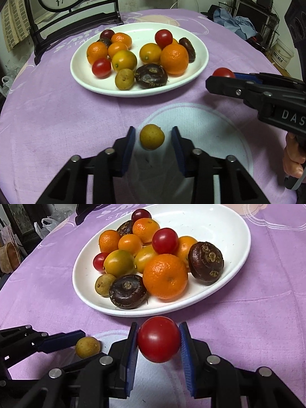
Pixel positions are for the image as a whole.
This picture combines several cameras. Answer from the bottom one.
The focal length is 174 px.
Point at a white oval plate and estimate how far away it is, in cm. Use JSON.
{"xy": [117, 311], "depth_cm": 15.6}
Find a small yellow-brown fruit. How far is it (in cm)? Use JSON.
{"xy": [88, 346], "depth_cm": 15.8}
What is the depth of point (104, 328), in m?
0.192
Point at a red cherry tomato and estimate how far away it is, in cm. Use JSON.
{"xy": [159, 339], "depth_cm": 10.3}
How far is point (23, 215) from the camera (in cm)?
115.9
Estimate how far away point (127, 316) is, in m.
0.153
